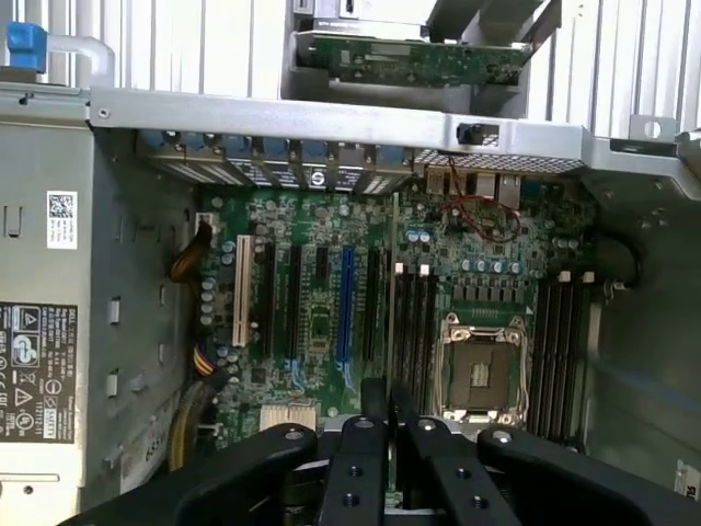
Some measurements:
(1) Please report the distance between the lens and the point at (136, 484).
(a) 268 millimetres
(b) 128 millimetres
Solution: a
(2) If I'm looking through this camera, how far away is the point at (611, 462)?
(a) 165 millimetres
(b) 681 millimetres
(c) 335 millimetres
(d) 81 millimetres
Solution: c
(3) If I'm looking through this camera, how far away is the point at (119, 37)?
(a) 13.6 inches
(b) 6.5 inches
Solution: a
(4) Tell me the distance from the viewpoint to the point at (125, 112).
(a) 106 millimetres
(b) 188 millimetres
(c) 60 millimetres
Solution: b
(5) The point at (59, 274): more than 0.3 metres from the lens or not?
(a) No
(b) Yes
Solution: a
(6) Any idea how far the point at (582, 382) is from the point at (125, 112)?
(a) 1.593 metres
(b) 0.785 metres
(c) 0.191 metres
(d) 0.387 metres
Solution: d
